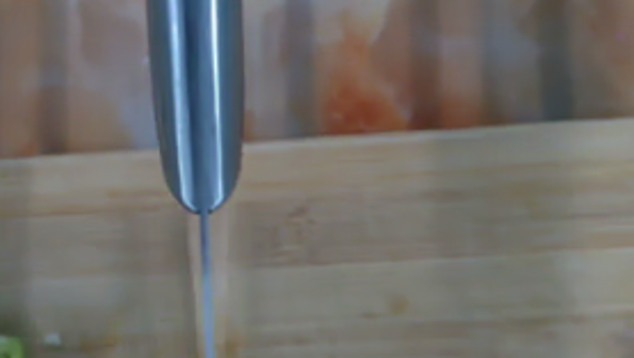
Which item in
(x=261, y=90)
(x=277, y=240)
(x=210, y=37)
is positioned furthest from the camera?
(x=261, y=90)

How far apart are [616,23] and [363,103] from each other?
8.3 centimetres

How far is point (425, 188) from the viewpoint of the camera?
312 millimetres

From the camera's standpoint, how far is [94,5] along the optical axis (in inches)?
13.10

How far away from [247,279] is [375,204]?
44 millimetres

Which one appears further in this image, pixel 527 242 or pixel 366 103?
pixel 366 103

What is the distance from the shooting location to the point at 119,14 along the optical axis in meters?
0.333

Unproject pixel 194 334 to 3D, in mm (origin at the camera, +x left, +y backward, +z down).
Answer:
(36, -302, 46)

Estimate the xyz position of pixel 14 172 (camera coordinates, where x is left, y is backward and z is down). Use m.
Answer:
(0.092, -0.308, -0.002)

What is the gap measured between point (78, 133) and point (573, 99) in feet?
0.515

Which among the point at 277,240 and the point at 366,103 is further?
the point at 366,103

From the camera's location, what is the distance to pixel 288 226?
308mm

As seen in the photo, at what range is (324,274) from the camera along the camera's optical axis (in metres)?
0.306

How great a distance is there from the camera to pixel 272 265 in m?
0.306

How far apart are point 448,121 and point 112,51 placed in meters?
0.110

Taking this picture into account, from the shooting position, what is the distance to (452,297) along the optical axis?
0.307m

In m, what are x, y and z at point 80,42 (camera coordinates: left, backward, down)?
(0.077, -0.331, -0.045)

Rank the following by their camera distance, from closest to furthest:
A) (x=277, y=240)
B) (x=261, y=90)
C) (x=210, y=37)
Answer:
(x=210, y=37)
(x=277, y=240)
(x=261, y=90)

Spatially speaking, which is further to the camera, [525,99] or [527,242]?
[525,99]

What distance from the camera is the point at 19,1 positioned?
0.332 meters

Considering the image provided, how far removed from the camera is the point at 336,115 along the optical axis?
1.083 feet

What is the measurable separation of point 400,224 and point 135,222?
79 millimetres

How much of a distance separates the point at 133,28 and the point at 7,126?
0.169 ft
